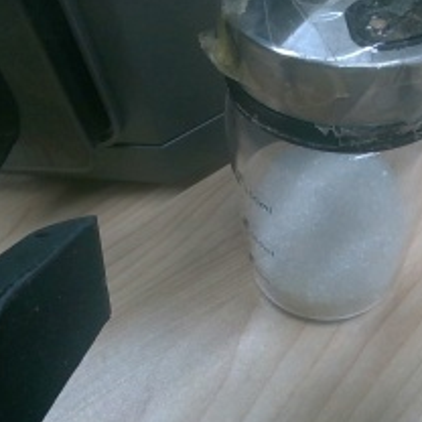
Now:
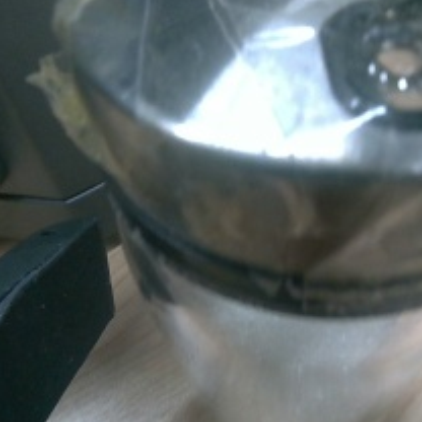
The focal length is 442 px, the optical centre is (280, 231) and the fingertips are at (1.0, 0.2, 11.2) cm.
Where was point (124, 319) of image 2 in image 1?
[200, 237]
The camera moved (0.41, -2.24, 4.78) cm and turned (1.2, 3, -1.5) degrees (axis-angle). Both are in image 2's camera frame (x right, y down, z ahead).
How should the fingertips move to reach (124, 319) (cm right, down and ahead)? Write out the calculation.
Same point in image 1: (200, 237)
Lens distortion: small
With the camera's turn undone = (200, 237) rotated by (-1.2, -3, 1.5) degrees = (176, 244)
Disparity in y = 244 − 319 = -75 px
Pixels from centre = 244 − 231 = 13 px
Depth = (focal length × move down − pixels from centre × move ahead) / disparity = (442 × (-2.24) − 13 × 4.78) / (-75) = (-990.08 − 62.14) / (-75) = -1052.22 / (-75) = 14.0 cm
Right of the camera = (x − centre x) × depth / focal length = (124 − 280) × 14.0 / 442 = -4.9 cm
Down from the camera = (y − centre y) × depth / focal length = (319 − 231) × 14.0 / 442 = 2.8 cm
Offset = (right, down, depth) − fingertips = (-4.9, 2.8, 14.0) − (1.0, 0.2, 11.2) = (-5.9, 2.6, 2.8) cm
Between the fingers? no
